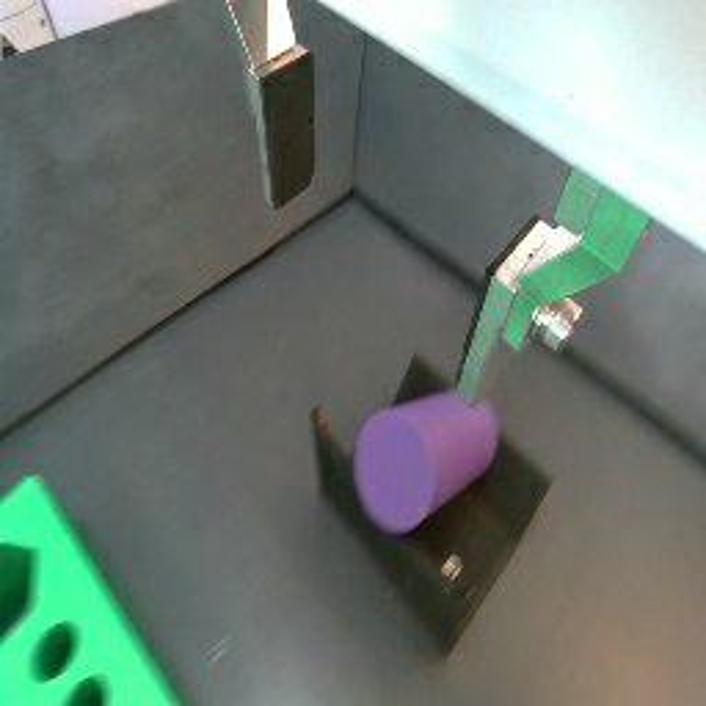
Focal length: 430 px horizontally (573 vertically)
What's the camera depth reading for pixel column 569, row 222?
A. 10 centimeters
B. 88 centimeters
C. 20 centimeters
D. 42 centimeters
A. 10 centimeters

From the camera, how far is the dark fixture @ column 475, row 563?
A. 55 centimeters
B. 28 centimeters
B. 28 centimeters

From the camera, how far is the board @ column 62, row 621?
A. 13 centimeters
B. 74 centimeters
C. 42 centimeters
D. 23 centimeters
D. 23 centimeters

